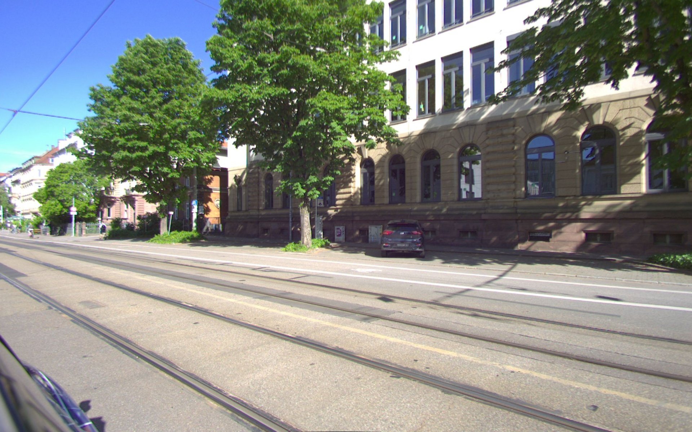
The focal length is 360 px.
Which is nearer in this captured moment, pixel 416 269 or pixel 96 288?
pixel 96 288

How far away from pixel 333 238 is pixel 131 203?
36.0m

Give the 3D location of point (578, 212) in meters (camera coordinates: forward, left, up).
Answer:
(15.45, -10.22, 0.08)

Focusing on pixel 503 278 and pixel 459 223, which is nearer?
pixel 503 278

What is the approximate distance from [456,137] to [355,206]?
764 cm

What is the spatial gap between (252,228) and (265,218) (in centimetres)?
166

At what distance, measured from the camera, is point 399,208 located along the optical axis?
21500mm

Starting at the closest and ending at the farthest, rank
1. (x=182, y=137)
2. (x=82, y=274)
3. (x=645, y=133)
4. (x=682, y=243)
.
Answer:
(x=82, y=274), (x=682, y=243), (x=645, y=133), (x=182, y=137)

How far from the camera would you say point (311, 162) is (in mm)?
17505

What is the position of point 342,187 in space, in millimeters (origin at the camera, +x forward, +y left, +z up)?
(24164, -121, 1768)

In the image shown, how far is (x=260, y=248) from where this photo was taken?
21.2 m

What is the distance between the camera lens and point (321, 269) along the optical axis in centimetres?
1126

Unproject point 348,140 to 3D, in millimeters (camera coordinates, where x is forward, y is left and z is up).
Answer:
(16688, -354, 3330)

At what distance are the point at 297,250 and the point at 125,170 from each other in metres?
19.9

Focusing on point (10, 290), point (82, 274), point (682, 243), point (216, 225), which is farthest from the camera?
point (216, 225)

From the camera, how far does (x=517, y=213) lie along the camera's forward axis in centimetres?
1690

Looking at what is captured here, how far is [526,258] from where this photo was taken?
45.9 feet

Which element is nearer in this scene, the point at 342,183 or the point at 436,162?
the point at 436,162

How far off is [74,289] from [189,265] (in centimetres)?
447

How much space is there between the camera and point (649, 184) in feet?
47.3

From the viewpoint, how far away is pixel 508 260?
13363 mm

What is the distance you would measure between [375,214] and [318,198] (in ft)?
12.0

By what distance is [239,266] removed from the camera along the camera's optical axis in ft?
39.1
